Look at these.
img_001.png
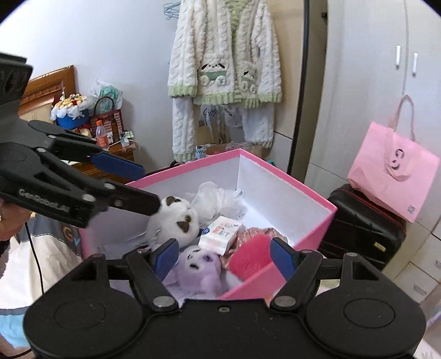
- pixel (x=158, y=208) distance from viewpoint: 6.2 in
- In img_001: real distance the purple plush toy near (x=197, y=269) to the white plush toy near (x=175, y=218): 3.0 in
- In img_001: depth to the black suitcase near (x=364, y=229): 23.0 in
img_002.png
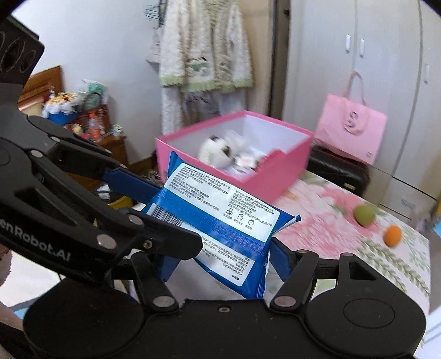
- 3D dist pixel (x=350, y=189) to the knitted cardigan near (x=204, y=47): 38.7 in
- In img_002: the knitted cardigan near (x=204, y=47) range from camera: 33.2 in
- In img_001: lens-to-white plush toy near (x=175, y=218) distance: 10.8 in
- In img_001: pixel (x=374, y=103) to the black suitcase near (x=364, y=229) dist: 18.8 in
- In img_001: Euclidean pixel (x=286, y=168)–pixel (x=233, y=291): 44.2 in
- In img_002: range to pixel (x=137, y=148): 61.8 in
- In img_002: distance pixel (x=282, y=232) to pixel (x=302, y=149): 6.9 in
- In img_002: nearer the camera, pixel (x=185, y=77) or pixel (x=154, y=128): pixel (x=185, y=77)
